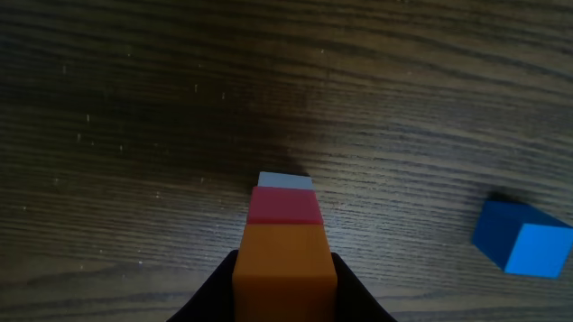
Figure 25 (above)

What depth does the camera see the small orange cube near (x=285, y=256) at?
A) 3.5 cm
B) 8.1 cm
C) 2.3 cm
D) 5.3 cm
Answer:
B
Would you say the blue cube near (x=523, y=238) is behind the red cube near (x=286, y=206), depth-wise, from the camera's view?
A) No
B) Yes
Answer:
B
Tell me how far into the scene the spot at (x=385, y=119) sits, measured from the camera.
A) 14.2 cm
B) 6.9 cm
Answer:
A
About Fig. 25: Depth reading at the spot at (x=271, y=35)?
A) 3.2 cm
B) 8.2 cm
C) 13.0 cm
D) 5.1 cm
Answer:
C
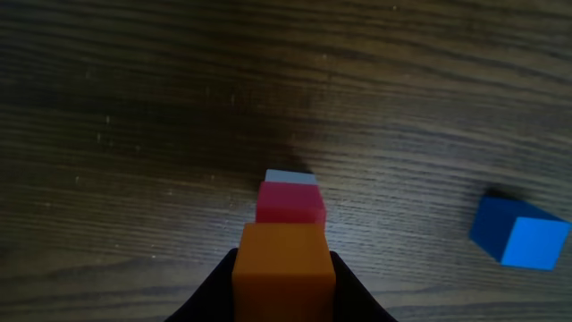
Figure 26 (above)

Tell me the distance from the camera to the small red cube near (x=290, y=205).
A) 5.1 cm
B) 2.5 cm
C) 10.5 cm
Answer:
C
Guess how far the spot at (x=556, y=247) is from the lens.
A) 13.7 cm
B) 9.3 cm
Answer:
A
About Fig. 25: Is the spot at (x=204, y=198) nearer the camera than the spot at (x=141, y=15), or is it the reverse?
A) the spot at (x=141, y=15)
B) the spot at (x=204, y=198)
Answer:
A
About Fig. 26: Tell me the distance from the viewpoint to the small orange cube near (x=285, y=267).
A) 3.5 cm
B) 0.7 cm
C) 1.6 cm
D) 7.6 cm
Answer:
D
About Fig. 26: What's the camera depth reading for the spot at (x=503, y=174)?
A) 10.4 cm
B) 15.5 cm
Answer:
B
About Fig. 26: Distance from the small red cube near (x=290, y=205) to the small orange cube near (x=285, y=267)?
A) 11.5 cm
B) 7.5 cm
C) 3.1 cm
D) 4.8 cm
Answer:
C
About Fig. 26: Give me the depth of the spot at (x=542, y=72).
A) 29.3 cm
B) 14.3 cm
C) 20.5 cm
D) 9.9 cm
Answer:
B
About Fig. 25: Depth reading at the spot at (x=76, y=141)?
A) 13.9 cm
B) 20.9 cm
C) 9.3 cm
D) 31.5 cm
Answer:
A
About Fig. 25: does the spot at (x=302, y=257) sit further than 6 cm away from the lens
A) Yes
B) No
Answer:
A
